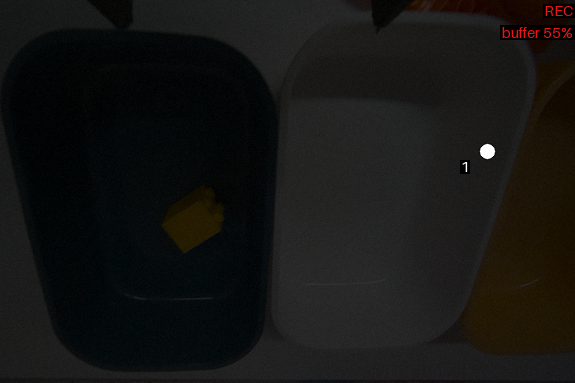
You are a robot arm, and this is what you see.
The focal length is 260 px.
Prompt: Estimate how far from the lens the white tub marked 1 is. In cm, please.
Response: Around 18.8 centimetres.

